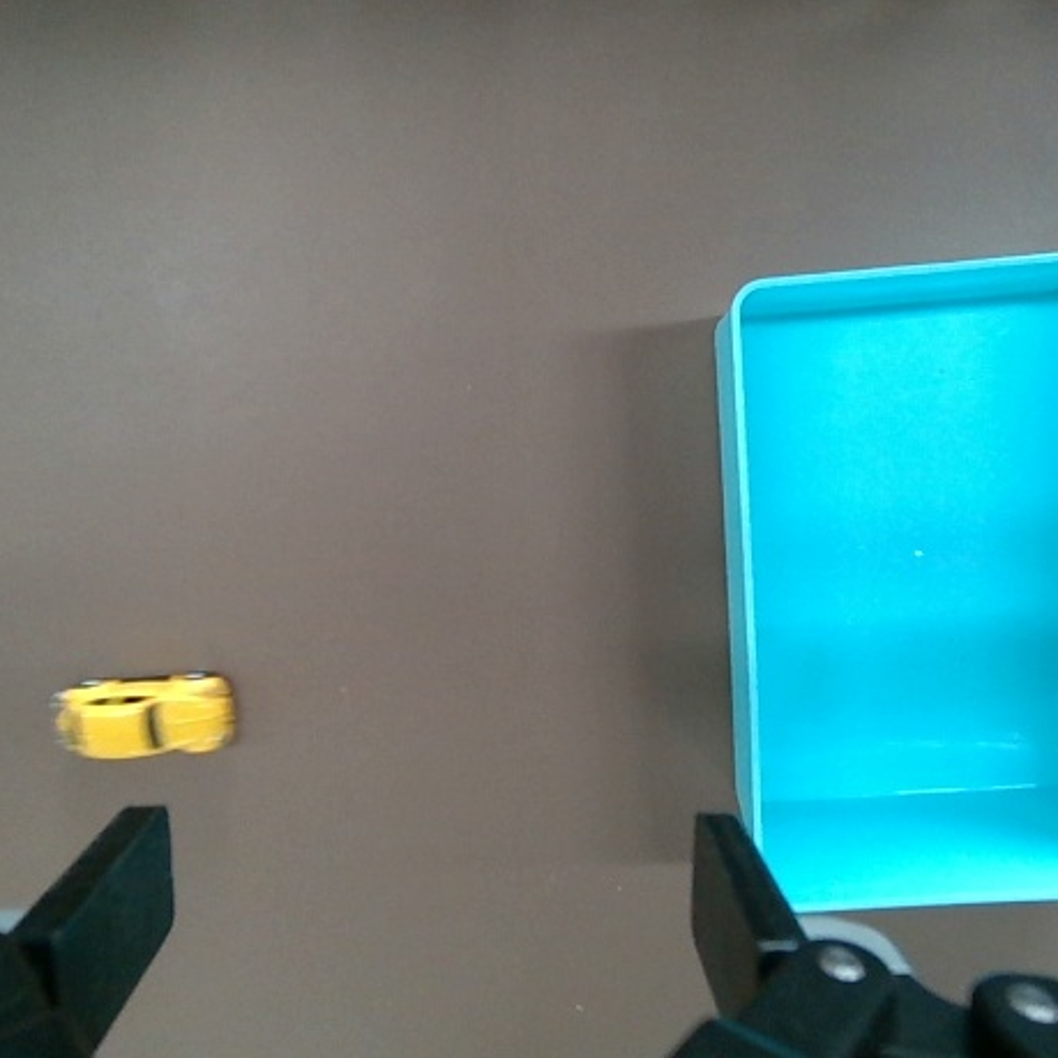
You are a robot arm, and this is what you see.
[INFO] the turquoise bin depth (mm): 514
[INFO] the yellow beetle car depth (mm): 538
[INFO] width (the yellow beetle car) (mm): 46
